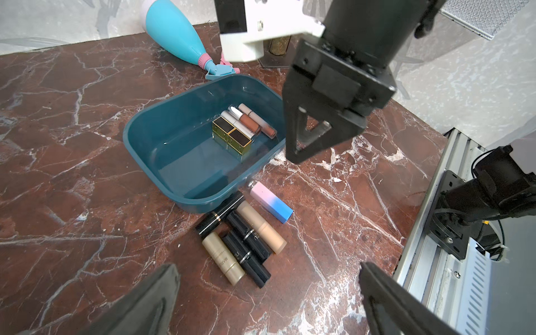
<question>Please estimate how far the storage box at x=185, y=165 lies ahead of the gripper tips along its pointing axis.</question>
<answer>20.9 cm.</answer>
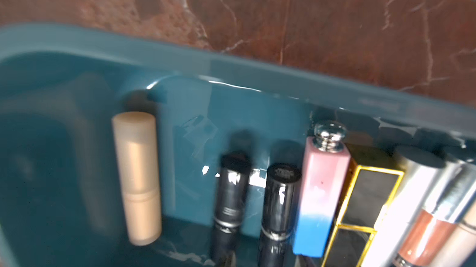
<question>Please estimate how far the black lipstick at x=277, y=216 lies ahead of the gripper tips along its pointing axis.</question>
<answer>2.7 cm.</answer>
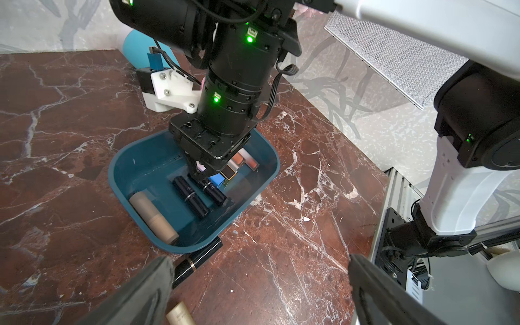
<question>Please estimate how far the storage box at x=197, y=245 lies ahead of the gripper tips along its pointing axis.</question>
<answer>8.6 cm.</answer>
